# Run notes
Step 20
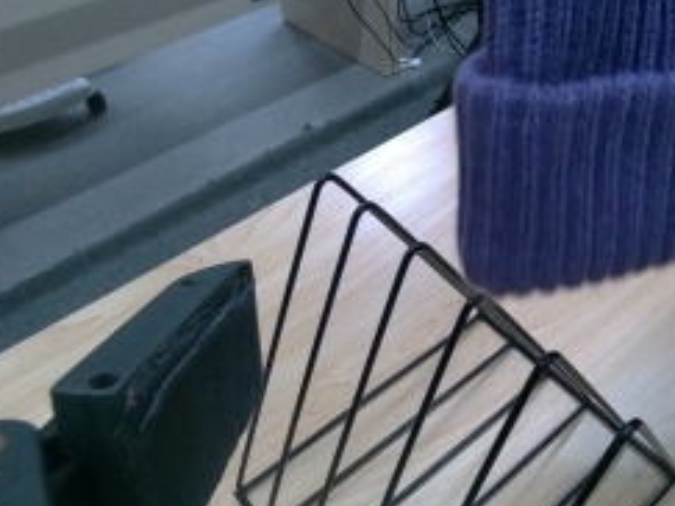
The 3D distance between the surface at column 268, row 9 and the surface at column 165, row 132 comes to 0.7 m.
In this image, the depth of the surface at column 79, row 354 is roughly 0.4 m.
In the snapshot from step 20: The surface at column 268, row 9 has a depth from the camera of 2.1 m.
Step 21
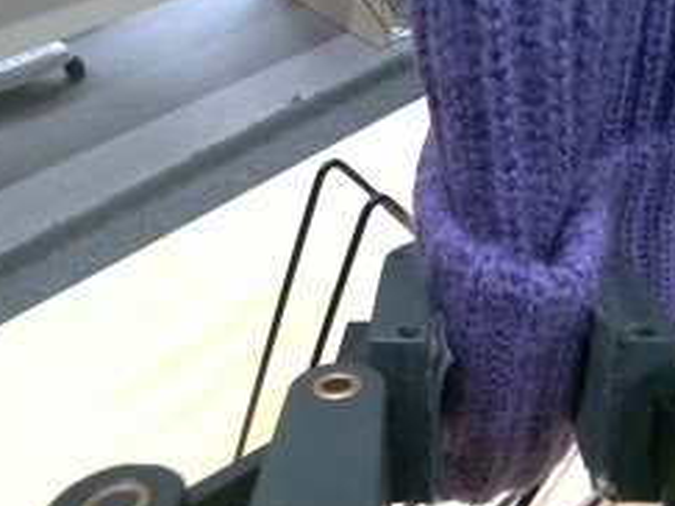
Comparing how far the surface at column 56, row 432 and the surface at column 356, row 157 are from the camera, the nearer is the surface at column 56, row 432.
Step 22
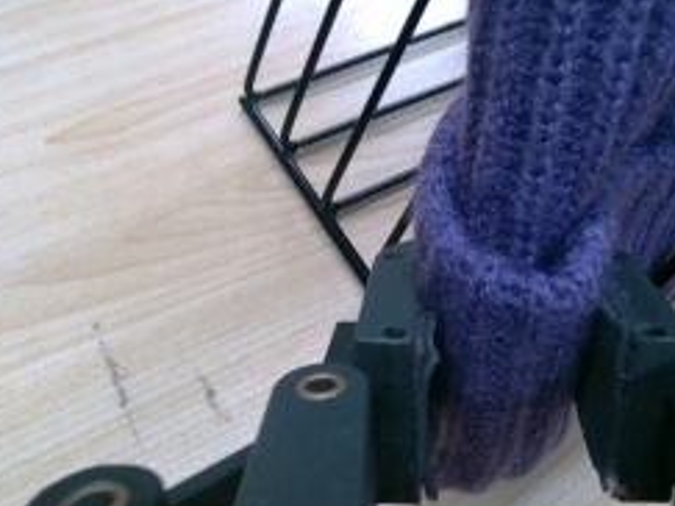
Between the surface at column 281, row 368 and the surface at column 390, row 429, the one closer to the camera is the surface at column 390, row 429.
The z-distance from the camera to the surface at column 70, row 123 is 0.2 m.
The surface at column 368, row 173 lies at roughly 0.2 m from the camera.
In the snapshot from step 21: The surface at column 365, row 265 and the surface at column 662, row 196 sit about 0.3 m from each other.
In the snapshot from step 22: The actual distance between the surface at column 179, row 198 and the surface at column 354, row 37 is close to 0.1 m.
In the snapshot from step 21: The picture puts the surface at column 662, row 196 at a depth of 0.1 m.
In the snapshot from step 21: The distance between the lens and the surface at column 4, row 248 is 1.3 m.
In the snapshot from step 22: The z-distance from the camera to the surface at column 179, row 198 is 0.2 m.
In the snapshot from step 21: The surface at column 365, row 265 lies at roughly 0.4 m from the camera.
